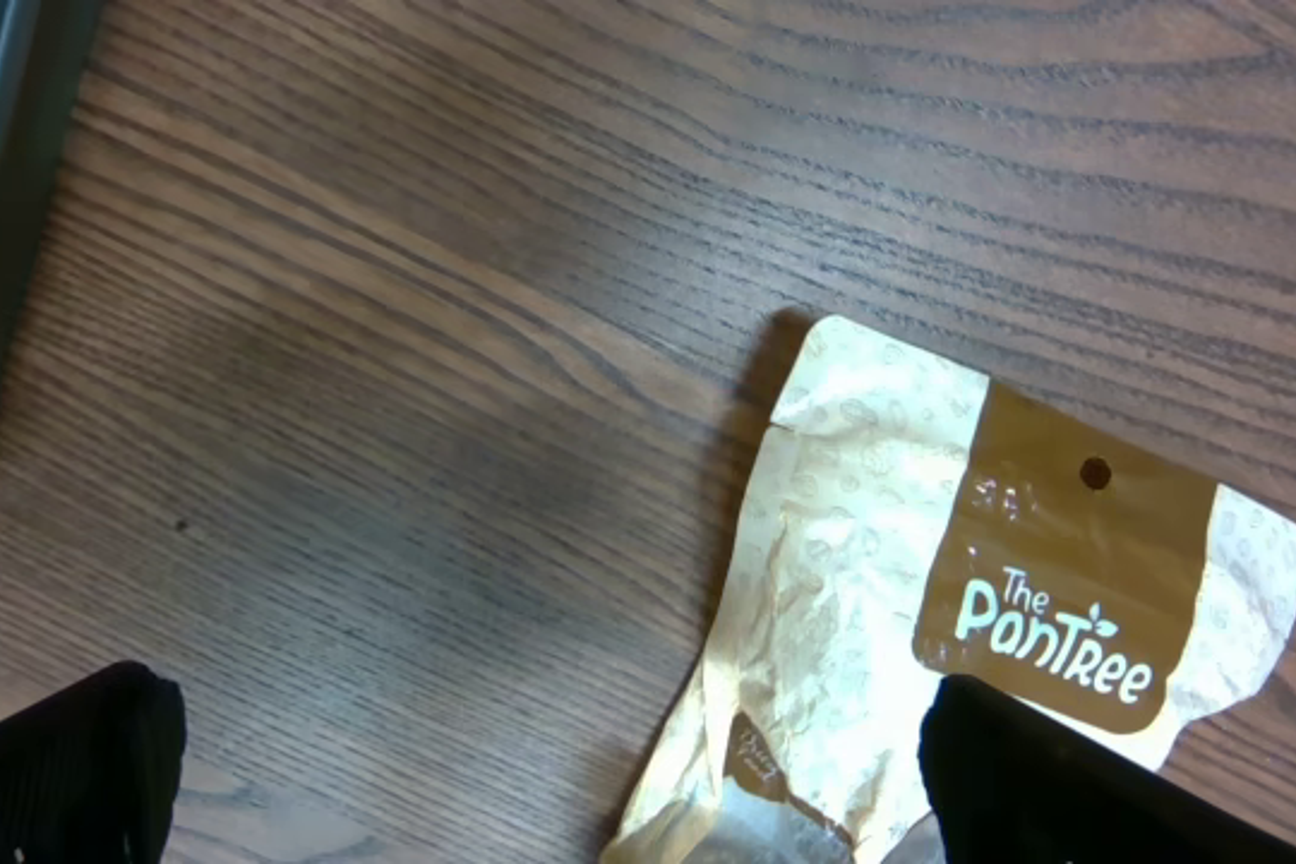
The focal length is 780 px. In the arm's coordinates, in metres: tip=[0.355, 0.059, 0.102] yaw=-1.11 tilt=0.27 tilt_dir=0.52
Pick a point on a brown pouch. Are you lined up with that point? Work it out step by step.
Brown pouch: at (975, 541)
Where the gripper would land: (546, 485)
Offset right in the image: about 0.096 m
Offset up in the image: about -0.003 m
Image right, in the arm's axes = (cos(yaw), sin(yaw)) = (cos(-1.11), sin(-1.11)) = (0.445, -0.896)
Image up, in the arm's axes = (-sin(yaw), cos(yaw)) = (0.896, 0.445)
Move = offset right * image right + offset up * image up = 0.096 * (0.445, -0.896) + (-0.003) * (0.896, 0.445) = (0.040, -0.087) m
New position = tip + move = (0.355, 0.059) + (0.040, -0.087) = (0.395, -0.028) m
Distance to move = sqrt(0.040^2 + (-0.087)^2) = 0.096 m
Lined up (within 0.02 m)? 0.096 >= 0.02, so no
